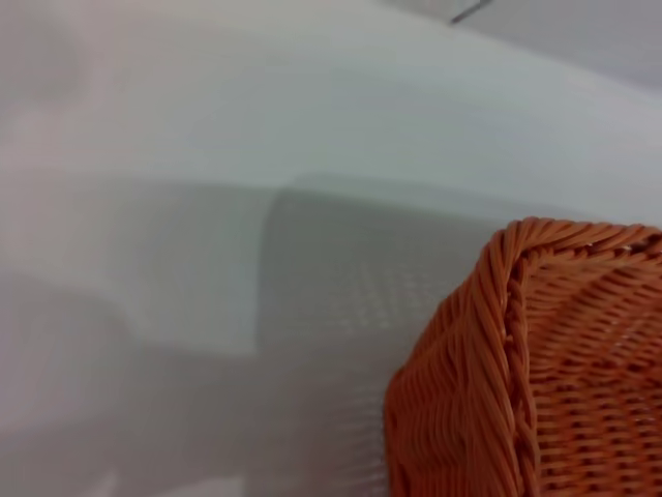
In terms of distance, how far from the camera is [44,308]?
0.197m

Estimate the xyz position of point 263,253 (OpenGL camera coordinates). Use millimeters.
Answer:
(-24, -1, -245)

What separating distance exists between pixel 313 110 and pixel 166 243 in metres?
0.092

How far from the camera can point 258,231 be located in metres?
0.246

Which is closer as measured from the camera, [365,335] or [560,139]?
[365,335]

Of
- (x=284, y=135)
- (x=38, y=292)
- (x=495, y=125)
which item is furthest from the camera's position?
(x=495, y=125)

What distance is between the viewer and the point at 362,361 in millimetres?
263

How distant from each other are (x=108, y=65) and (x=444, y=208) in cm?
16.6

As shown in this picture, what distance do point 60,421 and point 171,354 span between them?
4.0 cm

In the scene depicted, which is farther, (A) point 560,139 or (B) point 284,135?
(A) point 560,139

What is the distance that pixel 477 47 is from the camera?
347 millimetres

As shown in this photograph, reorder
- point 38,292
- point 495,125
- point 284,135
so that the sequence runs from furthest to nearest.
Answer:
point 495,125, point 284,135, point 38,292

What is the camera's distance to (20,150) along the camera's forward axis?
20.1 centimetres

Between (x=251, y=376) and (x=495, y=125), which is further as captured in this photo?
(x=495, y=125)

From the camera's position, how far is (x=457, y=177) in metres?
0.320

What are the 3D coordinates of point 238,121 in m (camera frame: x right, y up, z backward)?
(-0.034, 0.051, -0.250)

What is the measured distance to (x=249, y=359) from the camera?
0.233 metres

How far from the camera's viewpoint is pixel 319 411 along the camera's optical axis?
0.808 ft

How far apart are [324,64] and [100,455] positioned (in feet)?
0.597

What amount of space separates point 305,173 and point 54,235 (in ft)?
0.340

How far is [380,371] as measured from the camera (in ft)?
0.876

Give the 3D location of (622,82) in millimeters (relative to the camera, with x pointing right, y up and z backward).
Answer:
(203, 115, -433)
